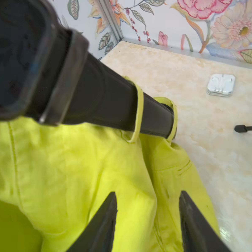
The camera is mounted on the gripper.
closer one? the little white earbud box @ (220, 85) / the point at (82, 15)
Options: the point at (82, 15) | the little white earbud box @ (220, 85)
the little white earbud box @ (220, 85)
distance the little white earbud box @ (220, 85) and the point at (145, 68)
Options: 0.26 m | 0.55 m | 0.38 m
0.26 m
The point at (145, 68) is how far from the camera?
Options: 0.49 m | 1.02 m
0.49 m
